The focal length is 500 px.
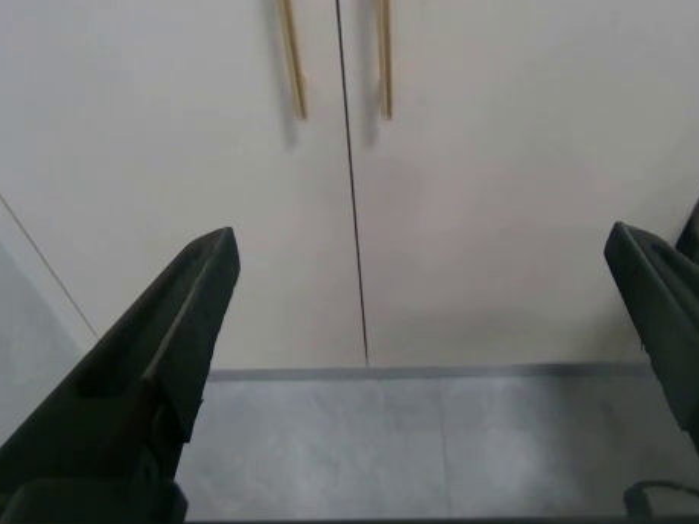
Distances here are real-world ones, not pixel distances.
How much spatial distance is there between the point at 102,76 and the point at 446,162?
0.34 m

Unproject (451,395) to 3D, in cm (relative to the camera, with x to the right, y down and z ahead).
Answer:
(17.9, 23.2, 85.7)

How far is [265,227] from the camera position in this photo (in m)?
0.60

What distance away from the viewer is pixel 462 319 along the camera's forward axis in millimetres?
711

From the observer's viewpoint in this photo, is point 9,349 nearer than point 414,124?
No

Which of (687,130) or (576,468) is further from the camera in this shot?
(576,468)

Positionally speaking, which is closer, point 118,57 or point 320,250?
point 118,57

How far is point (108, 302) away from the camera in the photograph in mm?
694

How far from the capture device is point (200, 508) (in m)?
0.75

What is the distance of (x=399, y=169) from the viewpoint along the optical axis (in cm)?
54.0

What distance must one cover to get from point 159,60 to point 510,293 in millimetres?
499

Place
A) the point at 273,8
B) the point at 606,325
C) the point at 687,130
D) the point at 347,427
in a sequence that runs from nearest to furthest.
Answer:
1. the point at 273,8
2. the point at 687,130
3. the point at 606,325
4. the point at 347,427

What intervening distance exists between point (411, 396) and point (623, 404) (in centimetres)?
36.7

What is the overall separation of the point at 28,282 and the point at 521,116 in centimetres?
63.2

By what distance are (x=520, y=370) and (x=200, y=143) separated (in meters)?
0.66

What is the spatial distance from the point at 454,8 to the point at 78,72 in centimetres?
34.6

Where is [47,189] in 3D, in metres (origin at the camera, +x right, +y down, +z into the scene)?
(-0.328, -0.079, 0.571)

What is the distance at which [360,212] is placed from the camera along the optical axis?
582 millimetres

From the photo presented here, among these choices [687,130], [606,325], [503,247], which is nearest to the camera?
[687,130]

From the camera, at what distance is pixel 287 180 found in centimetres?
55.3

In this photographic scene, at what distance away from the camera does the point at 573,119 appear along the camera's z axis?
49.2 cm

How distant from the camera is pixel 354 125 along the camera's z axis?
1.658ft

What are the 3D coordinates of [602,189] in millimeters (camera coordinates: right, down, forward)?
(290, -83, 551)
